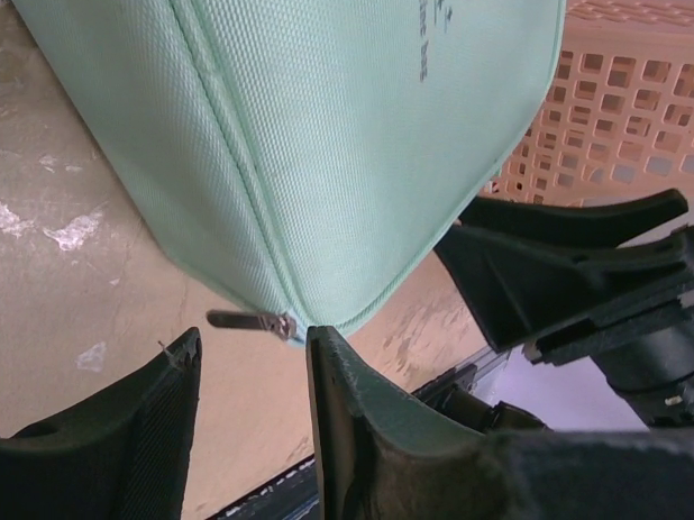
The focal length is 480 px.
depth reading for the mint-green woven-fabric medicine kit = 147 mm
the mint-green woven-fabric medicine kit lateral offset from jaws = 14 mm to the right
